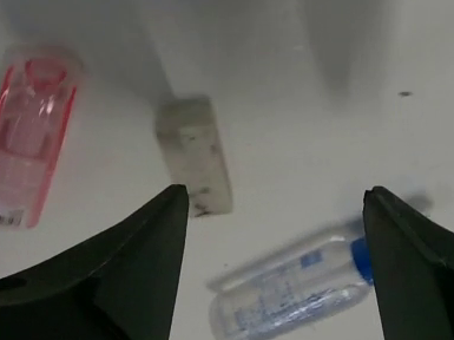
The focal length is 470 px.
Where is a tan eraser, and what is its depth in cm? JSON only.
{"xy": [195, 154], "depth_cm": 16.7}
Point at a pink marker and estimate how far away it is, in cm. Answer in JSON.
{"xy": [19, 139], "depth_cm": 15.3}
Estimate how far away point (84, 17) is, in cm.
13.5
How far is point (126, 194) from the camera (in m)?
0.195
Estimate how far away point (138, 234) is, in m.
0.099
